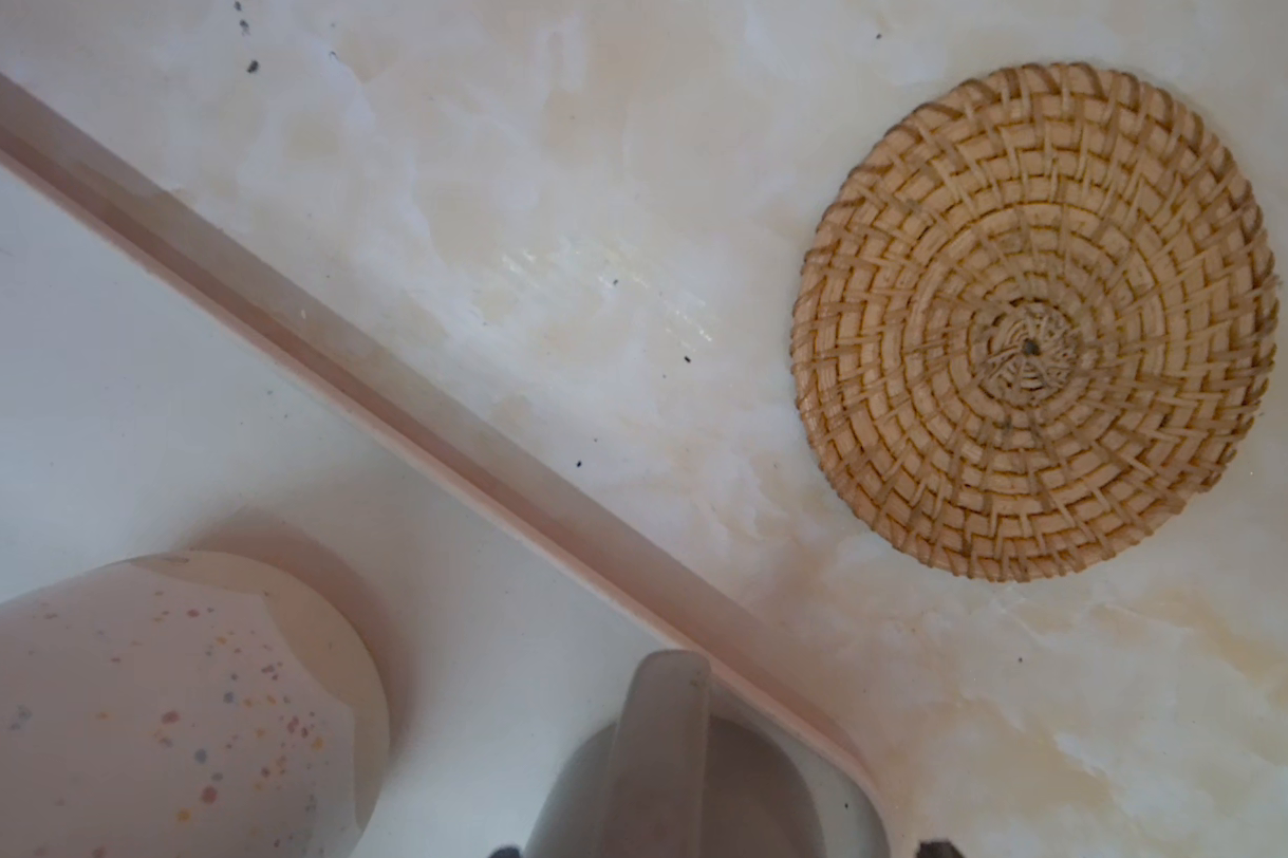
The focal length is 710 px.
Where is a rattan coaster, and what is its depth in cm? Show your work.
Location: (1037, 309)
Opposite edges: (886, 134), (1178, 509)
Apparent size = √((1178 − 886)² + (509 − 134)²) = 475 px
Actual size ≈ 10.6 cm
Depth = focal length × actual size ÷ apparent size = 710 × 10.6 ÷ 475 = 15.8 cm
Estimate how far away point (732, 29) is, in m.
0.157
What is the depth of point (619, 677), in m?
0.186
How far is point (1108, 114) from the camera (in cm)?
15.1
